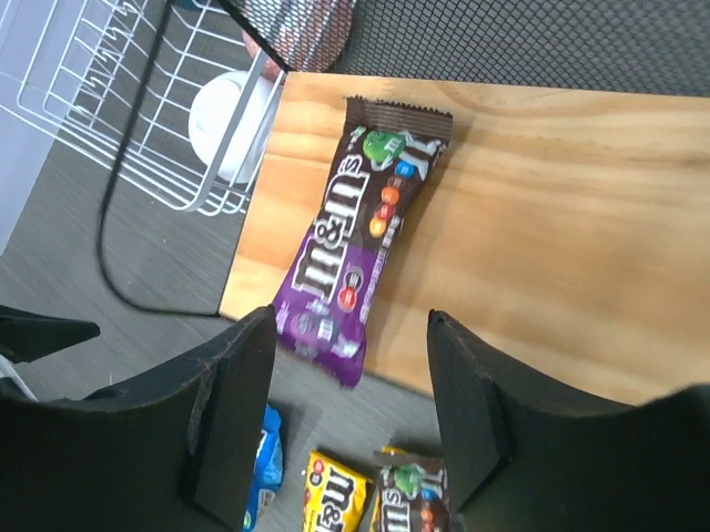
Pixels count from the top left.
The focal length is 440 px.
Q: Which is the farther of the yellow candy bag at 336,490 and the blue candy bag at 267,481 from the gripper's fingertips?
A: the blue candy bag
Q: Someone wants to drag the yellow candy bag at 336,490 to the white bowl at 215,100. Do they drag it right or left in the picture?
A: left
Q: with the blue candy bag at 267,481 as reference, is the white bowl at 215,100 up or down in the image
A: up
Q: Does the gripper undershoot the white bowl at 215,100 with its fingertips when it advances 0.4 m in its pointing direction?
A: no
